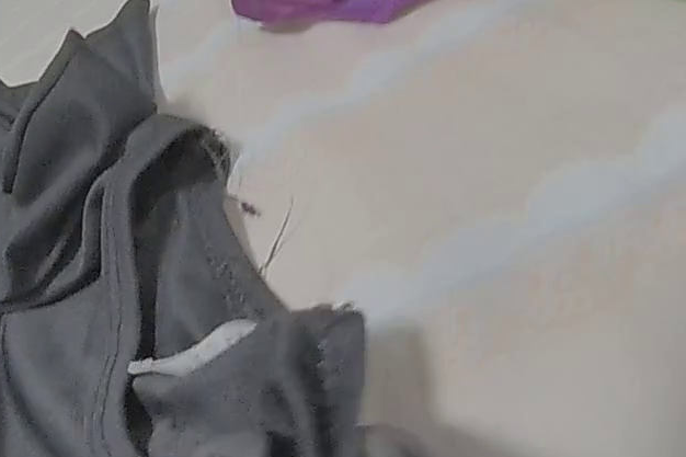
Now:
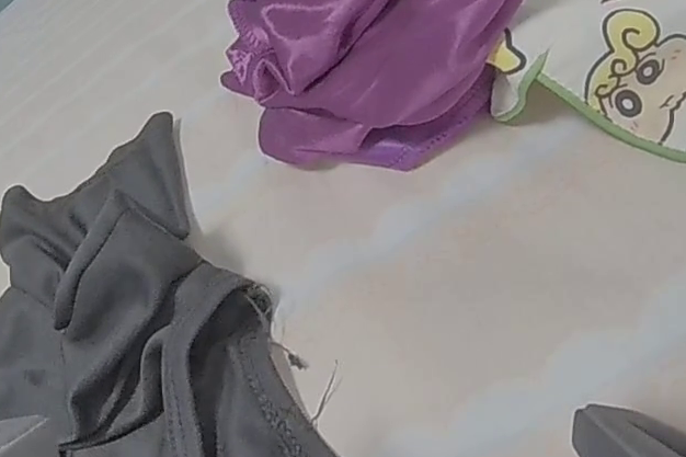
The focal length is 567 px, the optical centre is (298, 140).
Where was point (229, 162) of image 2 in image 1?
[202, 34]
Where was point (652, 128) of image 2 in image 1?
out of view
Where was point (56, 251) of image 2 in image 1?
[18, 129]
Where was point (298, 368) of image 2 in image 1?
[251, 216]
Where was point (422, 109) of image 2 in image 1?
out of view
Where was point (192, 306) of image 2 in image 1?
[140, 148]
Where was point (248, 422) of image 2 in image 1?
[189, 269]
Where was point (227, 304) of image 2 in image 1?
[179, 147]
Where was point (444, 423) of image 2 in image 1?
[408, 262]
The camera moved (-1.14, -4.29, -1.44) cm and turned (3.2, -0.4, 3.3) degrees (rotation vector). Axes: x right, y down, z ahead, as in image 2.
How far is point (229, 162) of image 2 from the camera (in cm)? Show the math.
Match in image 1: (202, 34)
Lens distortion: small
Without the rotation = (202, 34) rotated by (-3.2, 0.4, -3.3) degrees = (202, 72)
Parallax in y = 72 - 162 = -90 px
Pixels from centre = 72 - 140 = -68 px
Depth = (focal length * move down - pixels from centre * move ahead) / parallax = (567 * (-4.29) - (-68) * (-1.44)) / (-90) = (-2432.43 - 97.92) / (-90) = -2530.35 / (-90) = 28.1 cm
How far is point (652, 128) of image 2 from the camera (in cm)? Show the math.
Match in image 1: out of view, so can't triangulate
Estimated depth: about 15.6 cm
